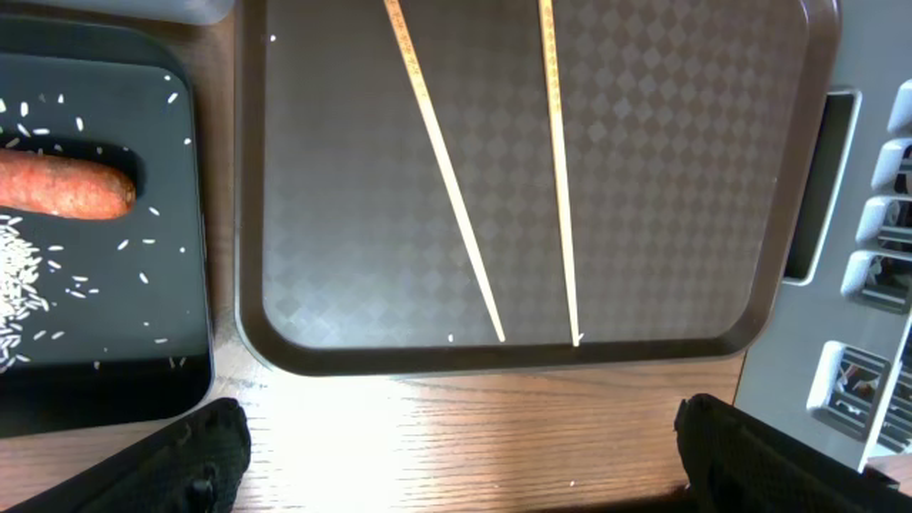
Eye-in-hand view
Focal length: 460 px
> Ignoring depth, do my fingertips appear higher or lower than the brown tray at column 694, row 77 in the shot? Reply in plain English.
The fingertips are lower in the shot.
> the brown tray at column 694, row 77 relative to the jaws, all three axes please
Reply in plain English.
It's 16.6 cm to the right, 4.3 cm up and 27.8 cm forward.
